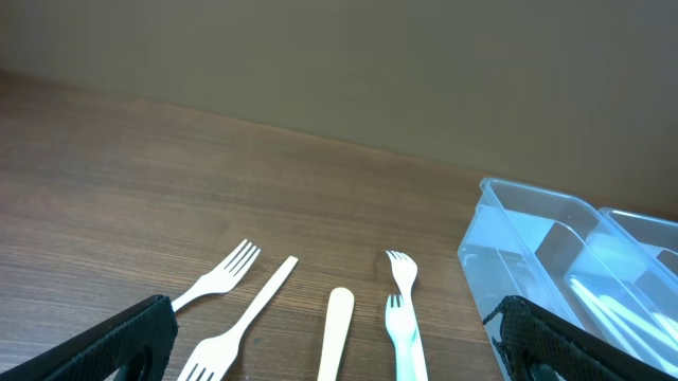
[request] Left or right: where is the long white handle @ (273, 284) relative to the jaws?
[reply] The answer is left.
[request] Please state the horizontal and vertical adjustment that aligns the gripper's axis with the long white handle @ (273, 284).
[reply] You'd move 5.9 cm to the left and 14.1 cm down.
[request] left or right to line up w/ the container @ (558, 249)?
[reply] That's right.
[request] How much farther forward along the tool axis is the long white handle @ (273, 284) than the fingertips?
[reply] I'd say 17.3 cm.
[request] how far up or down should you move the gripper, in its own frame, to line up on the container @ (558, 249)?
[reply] The up/down move of the end effector in its own frame that lines it up with the container @ (558, 249) is 16.9 cm down.
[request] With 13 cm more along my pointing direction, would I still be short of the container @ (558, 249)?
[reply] Yep.
